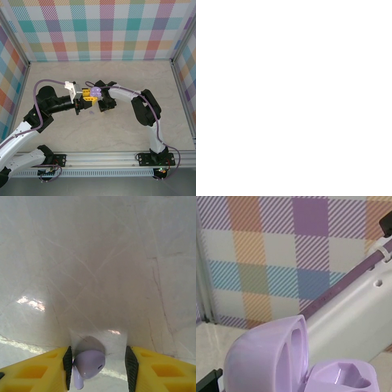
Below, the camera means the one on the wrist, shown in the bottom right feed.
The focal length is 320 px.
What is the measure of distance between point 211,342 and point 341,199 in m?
0.48

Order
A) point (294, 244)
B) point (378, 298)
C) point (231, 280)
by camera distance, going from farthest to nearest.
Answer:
point (231, 280) > point (294, 244) > point (378, 298)

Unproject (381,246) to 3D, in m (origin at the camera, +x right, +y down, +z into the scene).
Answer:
(0.064, -0.035, 0.226)

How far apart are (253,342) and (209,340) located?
80.9 cm

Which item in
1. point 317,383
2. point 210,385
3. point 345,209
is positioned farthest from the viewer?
point 345,209

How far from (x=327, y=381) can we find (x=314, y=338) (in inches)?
4.89

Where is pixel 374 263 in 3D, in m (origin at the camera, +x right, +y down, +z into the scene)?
(0.059, -0.022, 0.225)

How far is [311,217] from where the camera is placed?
0.76m

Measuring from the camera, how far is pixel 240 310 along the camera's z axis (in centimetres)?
96.7

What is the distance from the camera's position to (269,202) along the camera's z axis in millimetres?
784

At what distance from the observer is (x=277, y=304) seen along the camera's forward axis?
2.967ft

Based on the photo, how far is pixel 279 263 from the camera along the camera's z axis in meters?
0.84

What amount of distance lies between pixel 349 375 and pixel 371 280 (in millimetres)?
135

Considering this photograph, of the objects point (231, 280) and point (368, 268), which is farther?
point (231, 280)

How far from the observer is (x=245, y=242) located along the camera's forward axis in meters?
0.86

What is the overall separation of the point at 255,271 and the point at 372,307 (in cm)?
69.8

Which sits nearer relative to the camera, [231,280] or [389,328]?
[389,328]

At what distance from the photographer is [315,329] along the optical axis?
216 millimetres

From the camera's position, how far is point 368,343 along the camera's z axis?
0.22 m

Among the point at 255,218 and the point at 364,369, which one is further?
the point at 255,218

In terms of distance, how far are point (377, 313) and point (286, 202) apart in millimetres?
604

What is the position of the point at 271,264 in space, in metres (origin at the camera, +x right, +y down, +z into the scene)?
(-0.057, -0.078, 0.857)

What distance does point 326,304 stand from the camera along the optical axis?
229mm
